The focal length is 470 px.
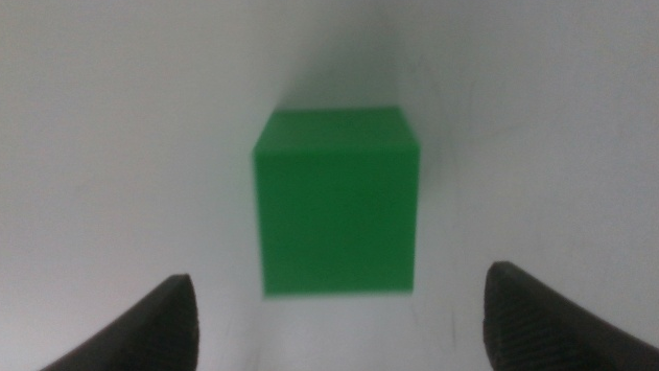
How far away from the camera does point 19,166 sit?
0.604 ft

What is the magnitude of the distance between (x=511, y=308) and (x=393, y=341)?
12.0 centimetres

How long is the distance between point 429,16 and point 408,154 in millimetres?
56

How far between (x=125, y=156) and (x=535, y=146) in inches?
6.21

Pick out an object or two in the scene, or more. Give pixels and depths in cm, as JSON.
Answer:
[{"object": "green cube", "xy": [337, 201], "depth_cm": 13.8}]

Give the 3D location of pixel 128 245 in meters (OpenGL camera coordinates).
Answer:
(-0.083, -0.025, -0.197)

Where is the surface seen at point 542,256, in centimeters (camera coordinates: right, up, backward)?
(8.9, -3.0, -20.0)

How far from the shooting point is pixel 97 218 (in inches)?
7.58

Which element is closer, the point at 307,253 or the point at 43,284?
the point at 307,253

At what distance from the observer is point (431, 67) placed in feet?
0.565

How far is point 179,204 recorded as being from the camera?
191mm

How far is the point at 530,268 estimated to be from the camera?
20.2 cm

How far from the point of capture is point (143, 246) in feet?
0.648

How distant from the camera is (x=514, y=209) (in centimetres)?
19.2

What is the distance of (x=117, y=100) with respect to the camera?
6.91 inches

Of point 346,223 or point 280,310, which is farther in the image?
point 280,310

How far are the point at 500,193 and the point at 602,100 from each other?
5.0cm

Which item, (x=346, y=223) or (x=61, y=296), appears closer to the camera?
(x=346, y=223)
